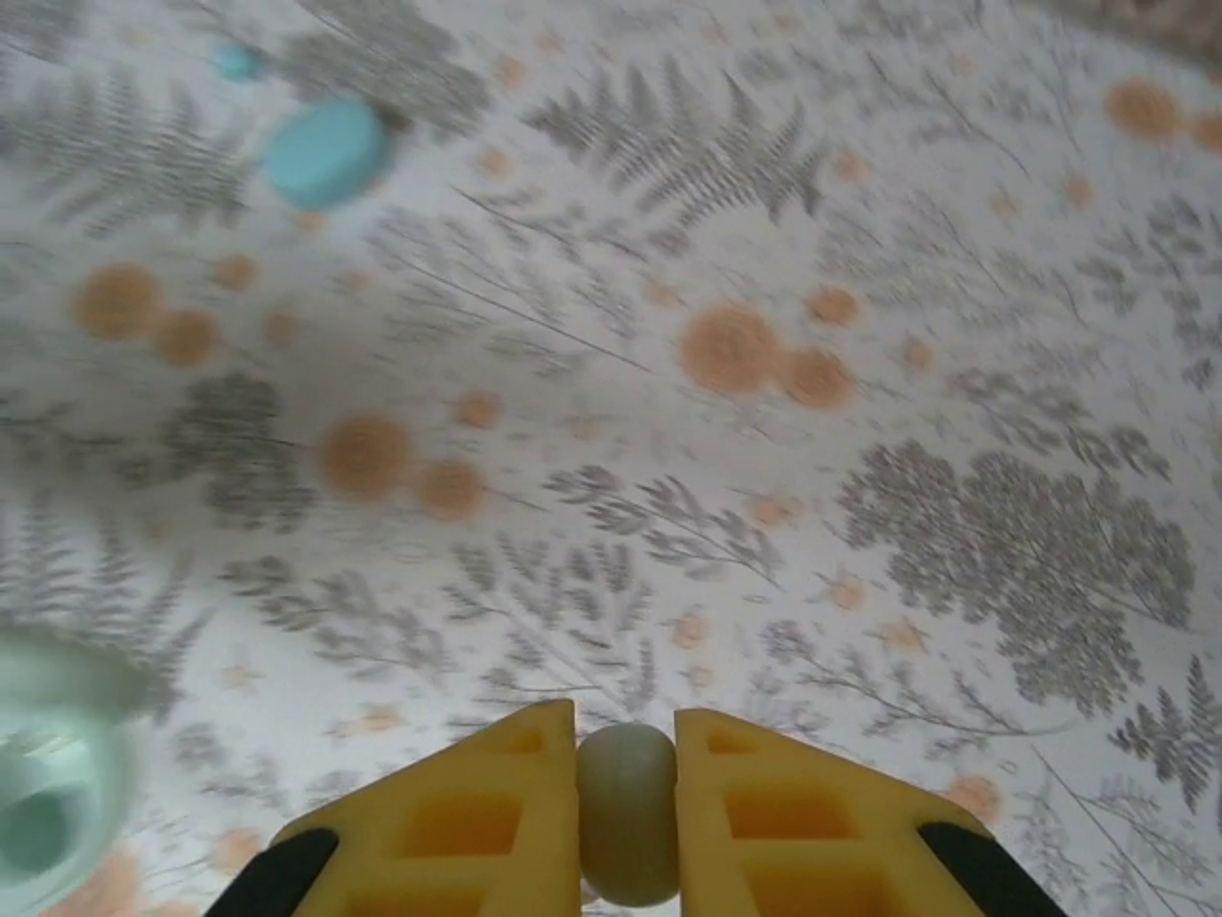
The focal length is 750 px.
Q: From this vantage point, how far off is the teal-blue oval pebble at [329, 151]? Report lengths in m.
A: Approximately 0.349 meters.
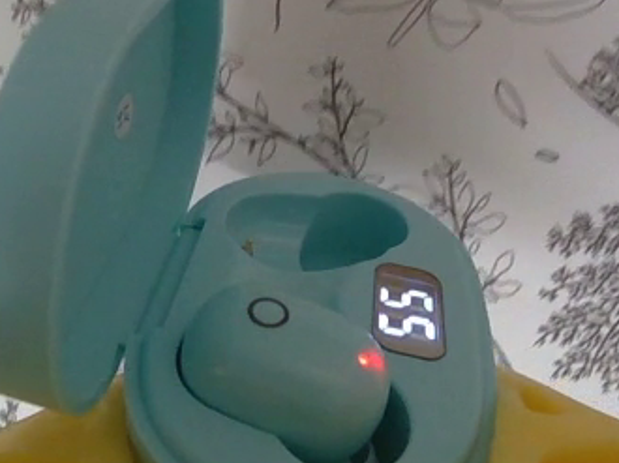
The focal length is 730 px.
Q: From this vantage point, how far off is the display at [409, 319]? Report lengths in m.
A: Approximately 0.081 meters.
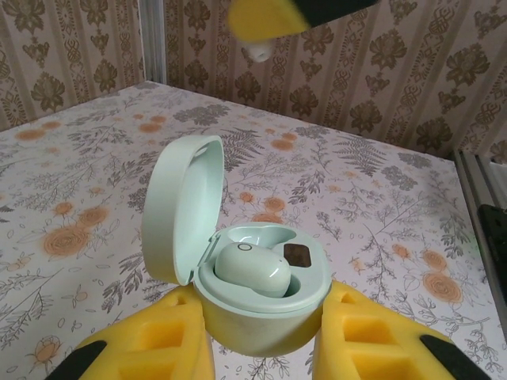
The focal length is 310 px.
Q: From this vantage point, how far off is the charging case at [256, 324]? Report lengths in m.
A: Approximately 0.073 meters.
